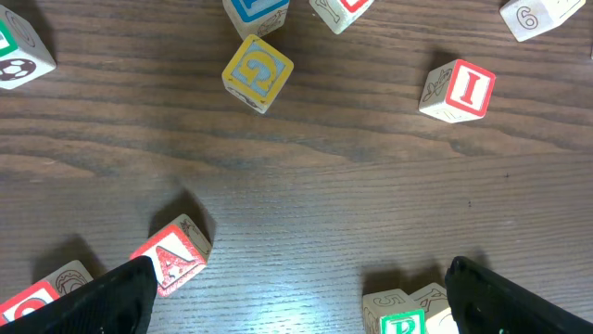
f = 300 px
> how much further does the gripper need to advance to be level with the big red-framed cube at (40,295)
I need it in centimeters. Tell me briefly.
Approximately 3.6 centimeters.
> how much further does the gripper need to advance to be level with the block at (460,83)
I need it in centimeters. Tell me briefly.
Approximately 12.2 centimeters.
> Is the big red-framed cube at (40,295) to the gripper's left or to its right? Tell me briefly.
Left!
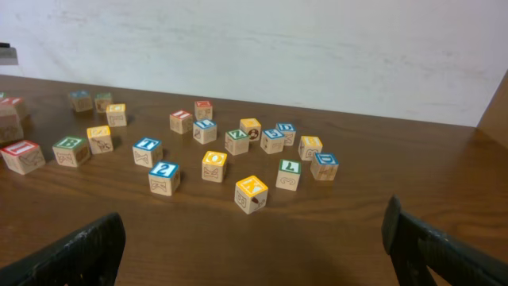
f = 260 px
> how much further does the gripper need to advance to be level with the wooden cube at (21,154)
I need it in centimeters. Tell me briefly.
Approximately 21.6 centimeters.
> how much further does the gripper need to advance to be level with the big red-framed cube at (180,117)
I need it in centimeters. Tell me briefly.
Approximately 35.4 centimeters.
> Is the big red-framed cube at (180,117) to the gripper's left or to its right? Tell me briefly.
Left!
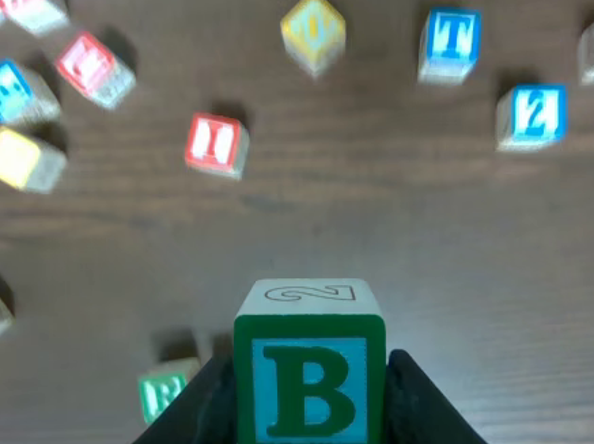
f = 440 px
> how much further does the gripper need to advance to be level with the yellow-topped cube at (22,160)
I need it in centimeters. Tell me briefly.
Approximately 19.9 centimeters.
> how much further does the gripper need to advance to be level with the big red-framed cube at (215,154)
I need it in centimeters. Tell me briefly.
Approximately 18.9 centimeters.
> Is the big red-framed cube at (215,154) to the gripper's left or to its right? Tell me briefly.
Left!
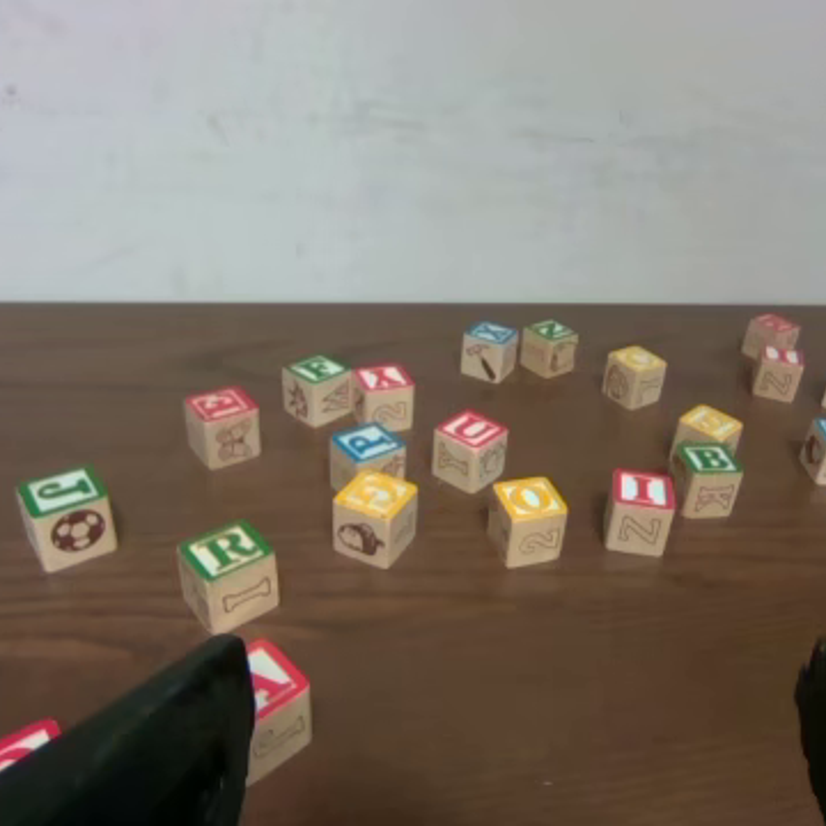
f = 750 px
> how much further does the gripper need to advance to be level with the wooden cube at (65,505)
I need it in centimeters. Tell me briefly.
Approximately 19.7 centimeters.
> how much further does the gripper need to advance to be level with the big red-framed cube at (466,462)
I need it in centimeters. Tell me briefly.
Approximately 27.7 centimeters.
> Is the big red-framed cube at (466,462) to the gripper's left or to its right? Tell me briefly.
Left!
